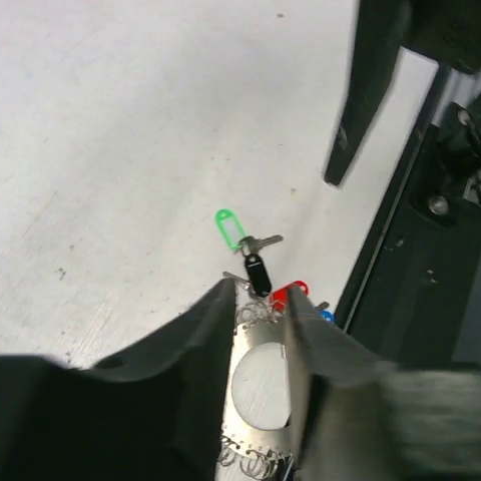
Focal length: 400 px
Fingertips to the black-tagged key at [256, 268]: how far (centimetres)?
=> 27.9 centimetres.
